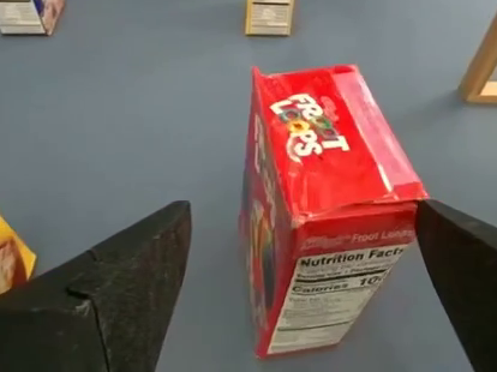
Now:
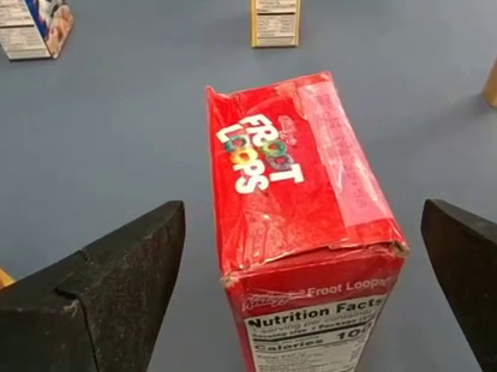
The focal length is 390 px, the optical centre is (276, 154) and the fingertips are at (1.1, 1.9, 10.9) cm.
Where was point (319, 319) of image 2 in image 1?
[354, 263]
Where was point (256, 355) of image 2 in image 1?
[288, 298]
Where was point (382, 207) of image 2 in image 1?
[411, 173]
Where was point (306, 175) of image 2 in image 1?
[350, 145]
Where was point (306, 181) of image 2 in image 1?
[351, 150]
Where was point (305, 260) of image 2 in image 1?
[355, 210]
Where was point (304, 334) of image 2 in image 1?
[337, 276]
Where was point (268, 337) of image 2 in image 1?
[309, 278]
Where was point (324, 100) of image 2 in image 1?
[356, 86]
